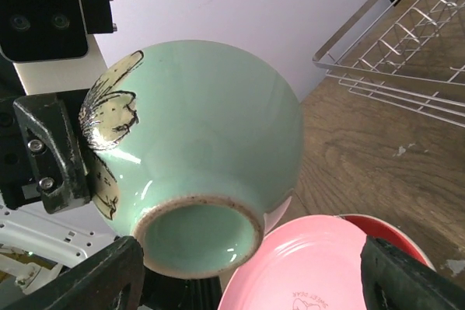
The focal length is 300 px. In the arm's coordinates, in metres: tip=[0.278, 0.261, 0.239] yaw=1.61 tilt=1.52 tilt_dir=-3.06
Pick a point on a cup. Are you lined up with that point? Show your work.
Cup: pixel (190, 123)
Going straight down, the gripper lands: below the picture
Offset right in the picture: about 0.001 m
Offset up in the picture: about 0.036 m
Picture right, in the arm's axes = (cos(yaw), sin(yaw)) = (cos(1.61), sin(1.61)) = (-0.039, 0.999)
Picture up, in the arm's axes = (-sin(yaw), cos(yaw)) = (-0.999, -0.039)
Move = offset right * picture right + offset up * picture up = 0.001 * (-0.039, 0.999) + 0.036 * (-0.999, -0.039) = (-0.036, 0.000) m
Target = tip + move = (0.278, 0.261) + (-0.036, 0.000) = (0.242, 0.261) m
Distance to move = sqrt((-0.036)^2 + 0.000^2) = 0.036 m
Lined up (within 0.02 m)? 0.036 >= 0.02, so no
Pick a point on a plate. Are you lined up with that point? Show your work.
Plate: pixel (299, 285)
Going straight down, the gripper lands: below the picture
Offset right in the picture: about -0.097 m
Offset up in the picture: about 0.137 m
Picture right, in the arm's axes = (cos(yaw), sin(yaw)) = (cos(1.61), sin(1.61)) = (-0.039, 0.999)
Picture up, in the arm's axes = (-sin(yaw), cos(yaw)) = (-0.999, -0.039)
Move = offset right * picture right + offset up * picture up = -0.097 * (-0.039, 0.999) + 0.137 * (-0.999, -0.039) = (-0.133, -0.102) m
Target = tip + move = (0.278, 0.261) + (-0.133, -0.102) = (0.145, 0.159) m
Distance to move = sqrt((-0.133)^2 + (-0.102)^2) = 0.168 m
Lined up (within 0.02 m)? 0.168 >= 0.02, so no
